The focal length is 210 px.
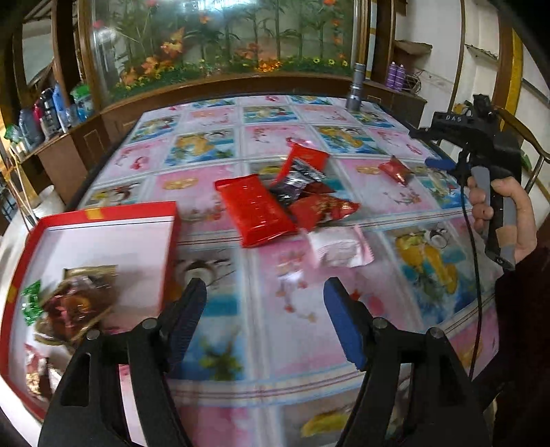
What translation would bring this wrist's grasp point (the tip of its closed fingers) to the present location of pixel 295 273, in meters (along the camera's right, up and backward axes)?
(0.029, -0.009, -0.058)

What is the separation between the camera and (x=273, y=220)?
21.3 centimetres

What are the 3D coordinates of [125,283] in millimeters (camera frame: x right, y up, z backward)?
(-137, -58, -171)

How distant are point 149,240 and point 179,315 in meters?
0.15

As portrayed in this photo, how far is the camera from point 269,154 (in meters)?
0.33

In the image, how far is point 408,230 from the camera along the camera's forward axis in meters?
0.22

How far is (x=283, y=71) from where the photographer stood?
3.590ft

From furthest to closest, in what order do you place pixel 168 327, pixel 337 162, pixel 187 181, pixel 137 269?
pixel 337 162
pixel 187 181
pixel 137 269
pixel 168 327

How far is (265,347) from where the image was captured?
144 millimetres

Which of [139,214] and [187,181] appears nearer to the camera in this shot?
[139,214]

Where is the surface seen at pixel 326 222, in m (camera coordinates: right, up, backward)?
(0.068, 0.002, -0.227)

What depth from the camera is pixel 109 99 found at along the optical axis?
3.045ft

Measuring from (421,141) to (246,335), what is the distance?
59.0cm

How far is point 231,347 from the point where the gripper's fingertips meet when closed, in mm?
67

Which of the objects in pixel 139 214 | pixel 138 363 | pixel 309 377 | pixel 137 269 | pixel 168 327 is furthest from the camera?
pixel 139 214

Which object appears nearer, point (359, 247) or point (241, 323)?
point (241, 323)

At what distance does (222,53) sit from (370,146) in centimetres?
117.8

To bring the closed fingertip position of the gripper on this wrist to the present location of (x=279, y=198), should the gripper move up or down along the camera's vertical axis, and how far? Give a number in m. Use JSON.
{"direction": "up", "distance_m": 0.065}

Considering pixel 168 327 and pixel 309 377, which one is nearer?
pixel 168 327

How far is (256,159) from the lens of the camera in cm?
31.7

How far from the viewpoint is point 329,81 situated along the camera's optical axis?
1.11m

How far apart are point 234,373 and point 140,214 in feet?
0.64

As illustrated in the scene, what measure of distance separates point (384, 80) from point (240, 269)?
1.74m

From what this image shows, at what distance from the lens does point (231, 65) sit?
1.03m

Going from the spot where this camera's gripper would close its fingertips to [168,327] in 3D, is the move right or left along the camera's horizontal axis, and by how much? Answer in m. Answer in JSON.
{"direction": "left", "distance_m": 0.038}

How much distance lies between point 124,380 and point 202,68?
1.44m

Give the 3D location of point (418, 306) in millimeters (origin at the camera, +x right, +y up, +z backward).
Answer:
(151, -79, -154)
